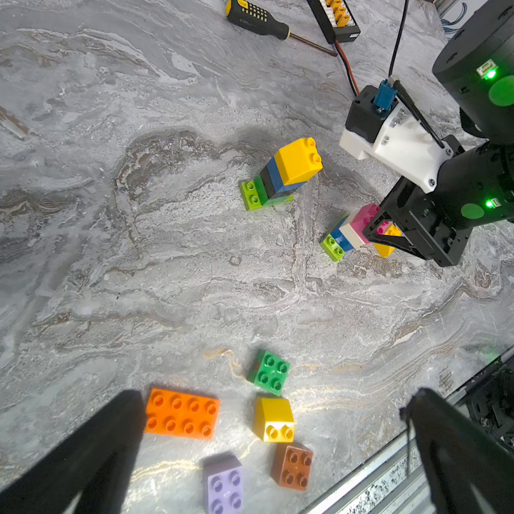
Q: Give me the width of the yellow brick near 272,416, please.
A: 3.8 cm.
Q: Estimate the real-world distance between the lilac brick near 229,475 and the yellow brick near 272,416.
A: 5.6 cm.
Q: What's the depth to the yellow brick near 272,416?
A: 27.5 cm.
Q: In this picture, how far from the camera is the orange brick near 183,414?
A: 25.4 cm.
